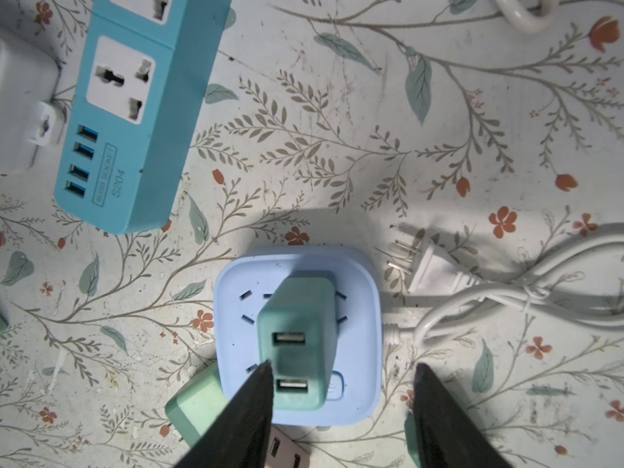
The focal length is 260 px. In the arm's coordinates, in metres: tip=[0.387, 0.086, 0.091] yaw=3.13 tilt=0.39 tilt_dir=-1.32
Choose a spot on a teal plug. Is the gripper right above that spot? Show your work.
Teal plug: at (296, 320)
Spot straight below the gripper: (350, 317)
Error right in the image ≈ -0.017 m
Error up in the image ≈ 0.017 m
Image right, in the arm's axes = (cos(yaw), sin(yaw)) = (cos(3.13), sin(3.13)) = (-1.000, 0.012)
Image up, in the arm's axes = (-sin(yaw), cos(yaw)) = (-0.012, -1.000)
Move = error right · image right + error up · image up = -0.017 · (-1.000, 0.012) + 0.017 · (-0.012, -1.000) = (0.017, -0.017) m
Goal = tip + move = (0.387, 0.086) + (0.017, -0.017) = (0.404, 0.069) m
Length of the move = √(0.017² + (-0.017)²) = 0.024 m
Lined up (within 0.02 m)? 0.024 ≥ 0.02, so no
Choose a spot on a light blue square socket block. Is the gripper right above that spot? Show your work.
Light blue square socket block: at (257, 273)
Spot straight below the gripper: (350, 317)
Error right in the image ≈ -0.051 m
Error up in the image ≈ 0.021 m
Image right, in the arm's axes = (cos(yaw), sin(yaw)) = (cos(3.13), sin(3.13)) = (-1.000, 0.012)
Image up, in the arm's axes = (-sin(yaw), cos(yaw)) = (-0.012, -1.000)
Move = error right · image right + error up · image up = -0.051 · (-1.000, 0.012) + 0.021 · (-0.012, -1.000) = (0.051, -0.022) m
Goal = tip + move = (0.387, 0.086) + (0.051, -0.022) = (0.438, 0.064) m
Length of the move = √(0.051² + (-0.022)²) = 0.056 m
Lined up (within 0.02 m)? 0.056 ≥ 0.02, so no
